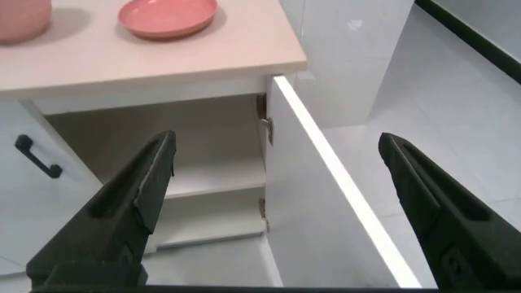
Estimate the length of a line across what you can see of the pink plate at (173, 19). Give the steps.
Real size ≈ 15.1 cm
Endpoints: (119, 19), (211, 19)
Apparent size = 211 − 119 = 92 px
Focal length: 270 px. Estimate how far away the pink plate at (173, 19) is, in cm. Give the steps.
Depth = focal length × real size / apparent size = 270 × 15.1 / 92 = 44.3 cm
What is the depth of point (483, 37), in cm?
166.6
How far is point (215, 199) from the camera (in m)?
0.93
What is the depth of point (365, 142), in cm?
126.4
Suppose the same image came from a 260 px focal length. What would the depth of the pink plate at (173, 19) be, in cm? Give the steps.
Depth = focal length × real size / apparent size = 260 × 15.1 / 92 = 42.7 cm
